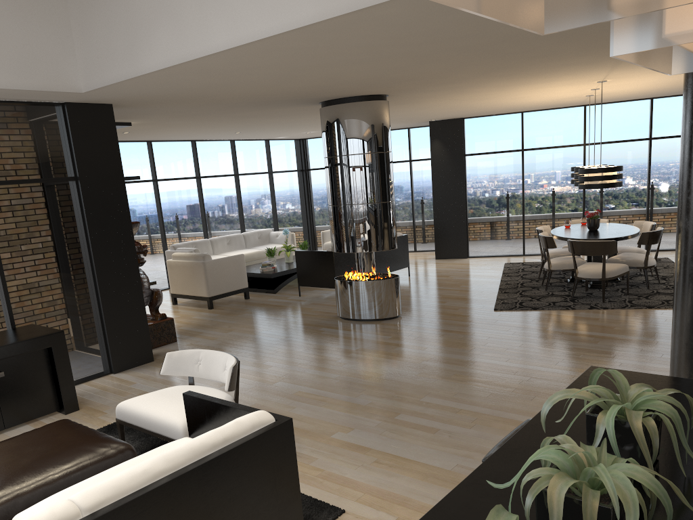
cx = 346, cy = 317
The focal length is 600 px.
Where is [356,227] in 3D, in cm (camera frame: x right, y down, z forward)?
(13, -111, 740)

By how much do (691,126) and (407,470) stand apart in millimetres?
2440

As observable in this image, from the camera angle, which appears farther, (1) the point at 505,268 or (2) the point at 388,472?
(1) the point at 505,268

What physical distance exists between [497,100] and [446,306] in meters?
3.26

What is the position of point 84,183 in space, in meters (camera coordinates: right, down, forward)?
(-2.58, -1.32, 5.90)

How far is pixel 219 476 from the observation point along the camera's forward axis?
2529 millimetres

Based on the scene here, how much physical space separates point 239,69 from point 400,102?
3.78 metres

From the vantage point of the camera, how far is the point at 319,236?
47.1 feet

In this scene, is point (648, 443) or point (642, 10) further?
point (648, 443)

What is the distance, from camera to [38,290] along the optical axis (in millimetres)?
5744

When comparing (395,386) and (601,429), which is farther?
(395,386)

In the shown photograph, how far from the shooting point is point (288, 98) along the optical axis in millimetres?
6740

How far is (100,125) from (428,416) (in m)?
4.32

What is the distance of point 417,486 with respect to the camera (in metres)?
3.59

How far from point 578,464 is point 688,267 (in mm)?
2116

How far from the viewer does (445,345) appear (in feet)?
20.9

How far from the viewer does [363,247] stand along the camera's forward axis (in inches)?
293

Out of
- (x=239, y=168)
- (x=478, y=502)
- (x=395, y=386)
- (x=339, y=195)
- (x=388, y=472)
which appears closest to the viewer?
(x=478, y=502)

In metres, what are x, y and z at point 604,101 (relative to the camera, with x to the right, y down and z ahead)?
(4.58, -3.83, 10.62)

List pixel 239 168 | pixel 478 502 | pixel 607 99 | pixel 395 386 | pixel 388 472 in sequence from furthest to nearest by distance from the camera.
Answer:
pixel 239 168 > pixel 607 99 > pixel 395 386 > pixel 388 472 > pixel 478 502

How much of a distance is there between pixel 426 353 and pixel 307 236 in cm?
864

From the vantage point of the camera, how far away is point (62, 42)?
5091mm

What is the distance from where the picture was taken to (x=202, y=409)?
3.23m
